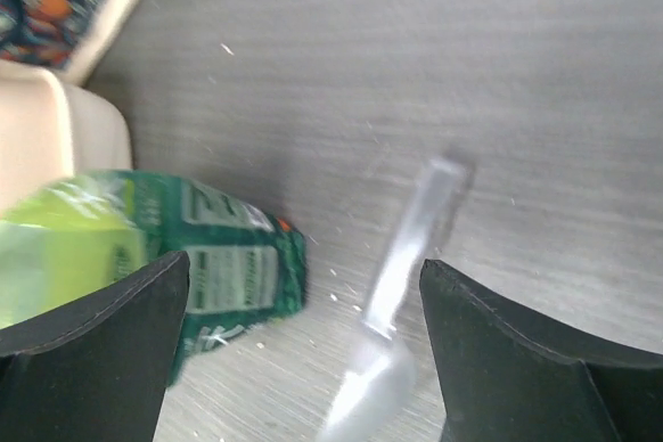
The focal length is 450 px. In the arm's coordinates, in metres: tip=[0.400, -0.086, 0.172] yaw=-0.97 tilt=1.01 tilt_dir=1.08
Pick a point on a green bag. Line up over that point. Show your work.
Green bag: pixel (230, 265)
Going straight down, the gripper lands at: (461, 238)
Offset right in the picture ≈ -0.140 m
Offset up in the picture ≈ -0.022 m
Picture right, in the arm's axes = (cos(yaw), sin(yaw)) = (cos(-0.97), sin(-0.97)) = (0.565, -0.825)
Picture up, in the arm's axes = (-sin(yaw), cos(yaw)) = (0.825, 0.565)
Move = offset right × picture right + offset up × picture up = -0.140 × (0.565, -0.825) + (-0.022) × (0.825, 0.565) = (-0.097, 0.103) m
Goal = tip + move = (0.400, -0.086) + (-0.097, 0.103) = (0.303, 0.017) m
Length of the move = √((-0.097)² + 0.103²) = 0.141 m
Lined up before the move (within 0.02 m)? 0.141 ≥ 0.02, so no
